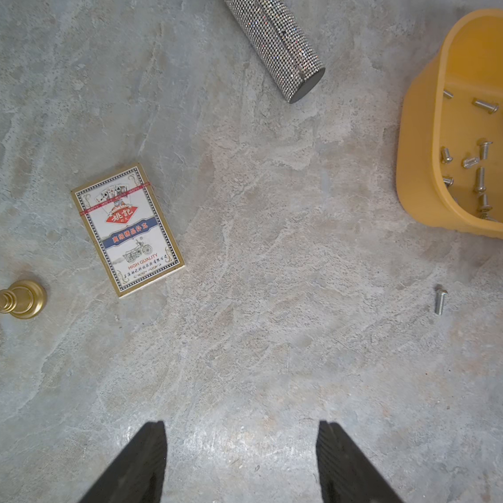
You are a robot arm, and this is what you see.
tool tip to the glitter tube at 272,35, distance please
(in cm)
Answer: That's about 26.1 cm.
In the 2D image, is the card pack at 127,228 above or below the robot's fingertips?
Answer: In the 2D image, the card pack at 127,228 is above the robot's fingertips.
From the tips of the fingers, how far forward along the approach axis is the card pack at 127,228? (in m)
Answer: Estimated 0.156 m.
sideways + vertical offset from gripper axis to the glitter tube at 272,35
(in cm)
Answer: You'd move 2.0 cm right and 13.1 cm up.
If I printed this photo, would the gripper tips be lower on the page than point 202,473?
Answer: No.
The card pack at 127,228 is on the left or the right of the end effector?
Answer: From what I can see, left.
